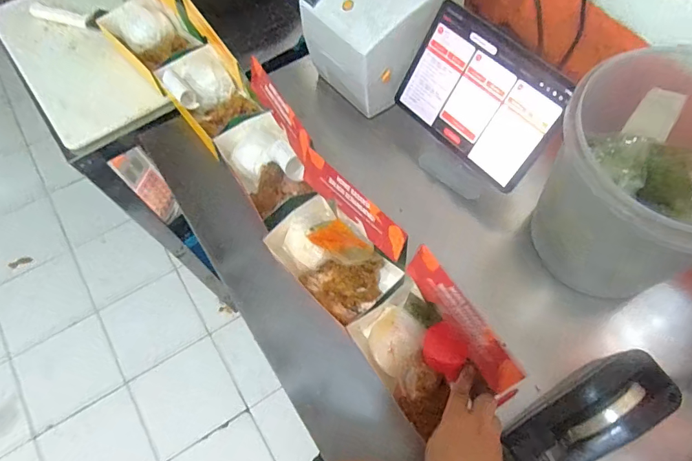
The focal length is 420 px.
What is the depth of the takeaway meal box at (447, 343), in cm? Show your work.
Opposite edges: (406, 265), (509, 399)
True size ≈ 20.0 cm
Size in the image = sqrt((509 - 406)^2 + (399 - 265)^2) = 169 px
Depth = focal length * true size / size in the image = 420 * 20.0 / 169 = 49.7 cm
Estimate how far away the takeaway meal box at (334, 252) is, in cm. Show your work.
Opposite edges: (289, 209), (379, 305)
True size ≈ 17.9 cm
Size in the image = sqrt((379 - 289)^2 + (305 - 209)^2) = 132 px
Depth = focal length * true size / size in the image = 420 * 17.9 / 132 = 57.0 cm
